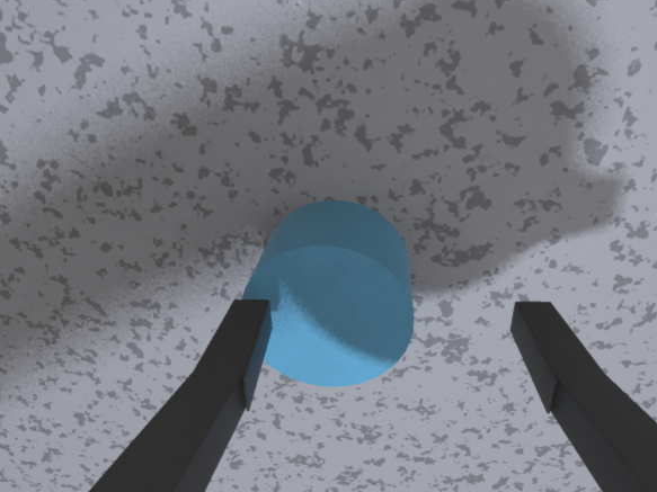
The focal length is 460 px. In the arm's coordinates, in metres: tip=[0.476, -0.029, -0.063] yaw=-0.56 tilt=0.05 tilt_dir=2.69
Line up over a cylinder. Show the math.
Cylinder: pixel (335, 294)
Where the gripper would land: (391, 304)
Offset right in the image ≈ -0.015 m
Offset up in the image ≈ 0.003 m
Image right, in the arm's axes = (cos(yaw), sin(yaw)) = (cos(-0.56), sin(-0.56)) = (0.847, -0.531)
Image up, in the arm's axes = (-sin(yaw), cos(yaw)) = (0.531, 0.847)
Move = offset right × image right + offset up × image up = -0.015 × (0.847, -0.531) + 0.003 × (0.531, 0.847) = (-0.011, 0.011) m
Goal = tip + move = (0.476, -0.029) + (-0.011, 0.011) = (0.465, -0.018) m
Length of the move = √((-0.011)² + 0.011²) = 0.016 m
Lined up already (within 0.02 m)? 0.016 < 0.02, so yes
